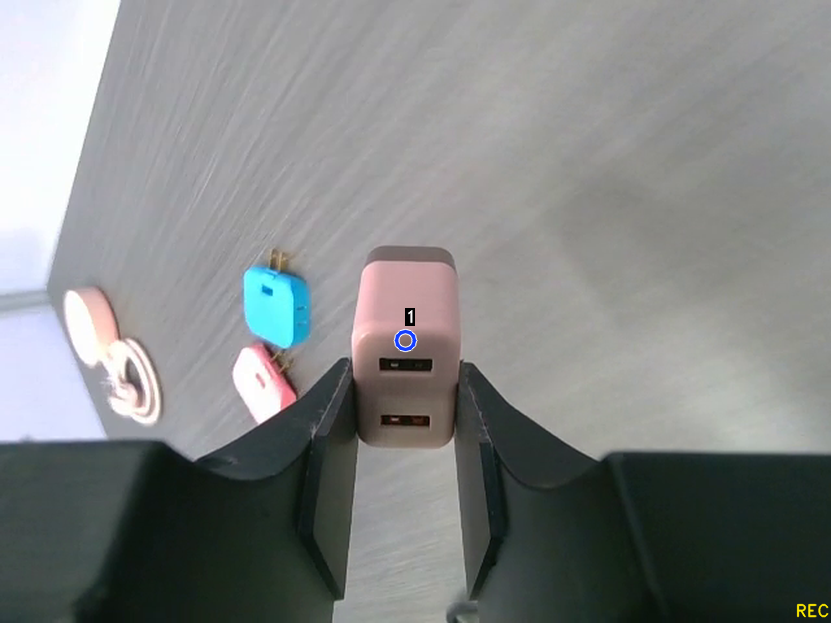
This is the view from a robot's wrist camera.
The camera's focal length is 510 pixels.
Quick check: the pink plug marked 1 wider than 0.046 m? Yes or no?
no
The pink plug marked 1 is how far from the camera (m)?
The camera is 0.118 m from the pink plug marked 1.
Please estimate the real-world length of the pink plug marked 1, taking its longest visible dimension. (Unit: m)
About 0.054 m, I think.
